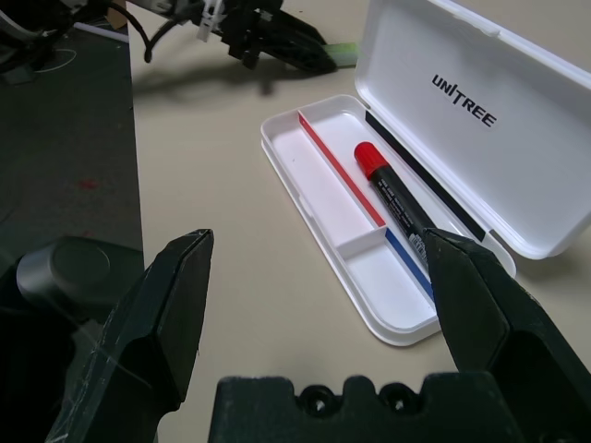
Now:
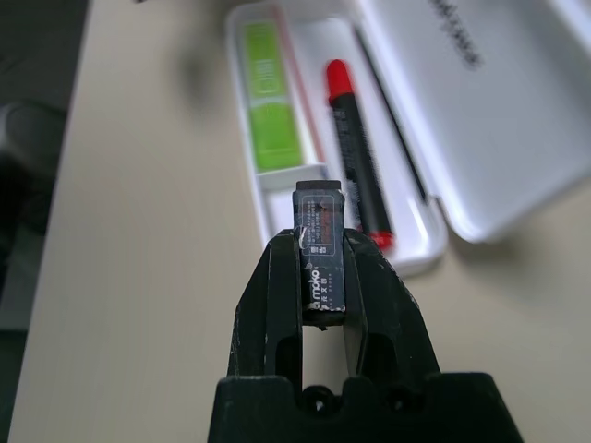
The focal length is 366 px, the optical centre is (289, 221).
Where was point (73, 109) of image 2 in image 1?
[145, 227]
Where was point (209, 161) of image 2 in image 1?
[281, 246]
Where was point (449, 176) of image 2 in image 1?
[495, 212]
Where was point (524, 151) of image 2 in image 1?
[562, 175]
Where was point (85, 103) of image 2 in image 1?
[155, 221]
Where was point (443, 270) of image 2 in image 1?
hidden
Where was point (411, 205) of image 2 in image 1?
hidden
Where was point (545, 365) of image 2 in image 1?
out of view
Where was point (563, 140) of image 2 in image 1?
out of view
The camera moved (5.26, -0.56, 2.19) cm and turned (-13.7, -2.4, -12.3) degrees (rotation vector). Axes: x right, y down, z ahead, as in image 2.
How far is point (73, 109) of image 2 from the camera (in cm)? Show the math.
Same point in image 1: (145, 227)
Lens distortion: small
Without the rotation = (145, 227) rotated by (13.7, 2.4, 12.3) degrees = (169, 109)
Disparity in x = 169 − 73 = 96 px
Pixels from centre = 169 − 289 = -120 px
Depth = (focal length × move right − pixels from centre × move ahead) ÷ disparity = (366 × 5.26 − (-120) × 2.19) ÷ 96 = (1925.16 − (-262.8)) ÷ 96 = 2187.96 ÷ 96 = 22.8 cm
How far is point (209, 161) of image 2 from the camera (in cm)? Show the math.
Same point in image 1: (281, 246)
Lens distortion: small
Without the rotation = (281, 246) rotated by (13.7, 2.4, 12.3) degrees = (301, 158)
Disparity in x = 301 − 209 = 92 px
Pixels from centre = 301 − 289 = 12 px
Depth = (focal length × move right − pixels from centre × move ahead) ÷ disparity = (366 × 5.26 − 12 × 2.19) ÷ 92 = (1925.16 − 26.28) ÷ 92 = 1898.88 ÷ 92 = 20.6 cm
